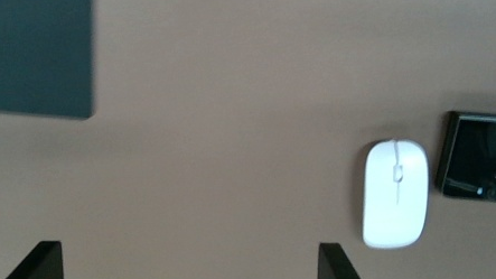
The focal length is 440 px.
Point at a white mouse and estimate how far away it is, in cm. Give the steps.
Pixel: (396, 164)
Edge pixels: (364, 193), (426, 195)
Apparent span = √((426 − 364)² + (195 − 193)²) = 62 px
Actual span ≈ 5.7 cm
Depth = focal length × actual span / apparent span = 440 × 5.7 / 62 = 40.5 cm
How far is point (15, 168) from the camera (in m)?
0.437
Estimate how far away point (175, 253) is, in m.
0.455
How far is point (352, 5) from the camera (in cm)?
38.4
